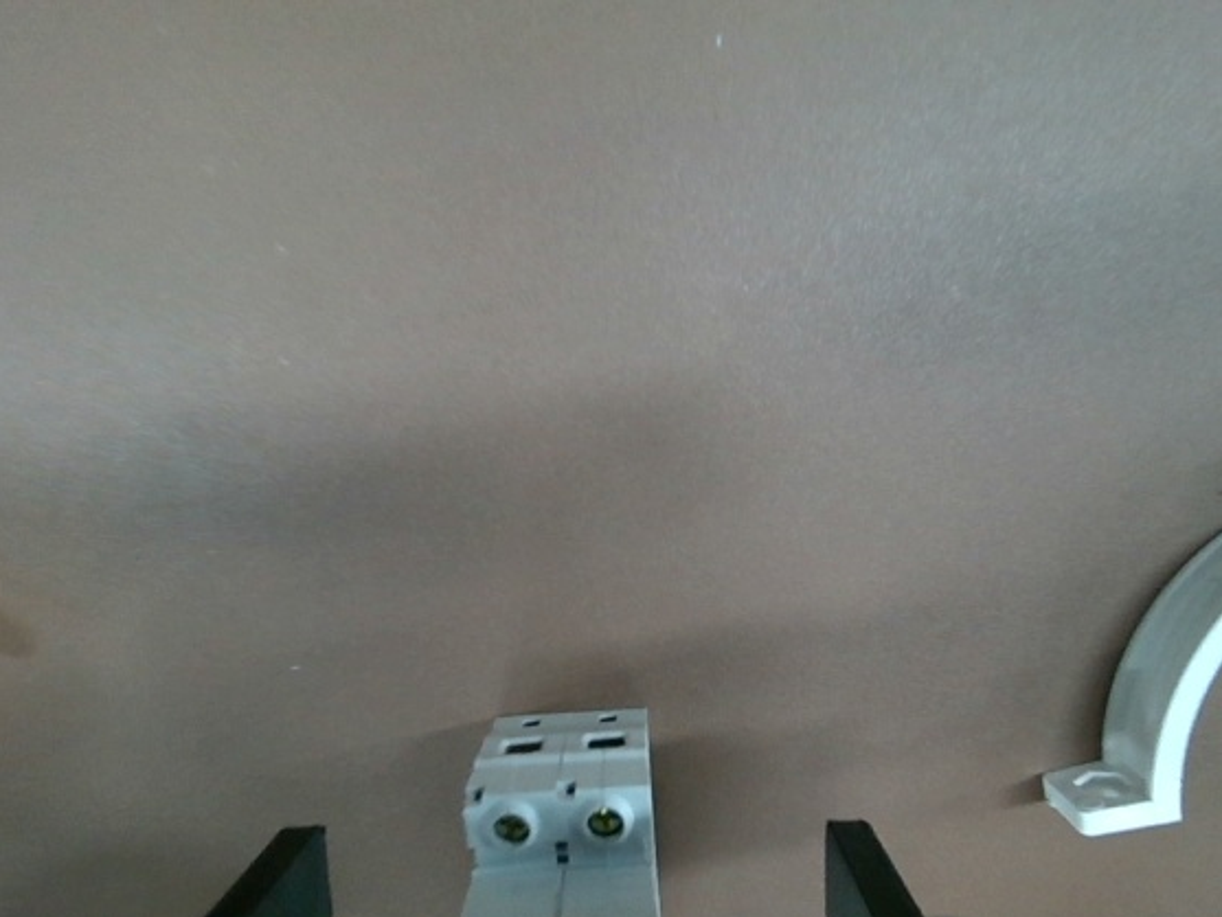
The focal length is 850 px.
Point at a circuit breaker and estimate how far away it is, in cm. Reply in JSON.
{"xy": [558, 907], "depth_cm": 15.5}
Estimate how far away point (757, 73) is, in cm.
17.2
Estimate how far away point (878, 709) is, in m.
0.200
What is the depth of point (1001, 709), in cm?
20.0
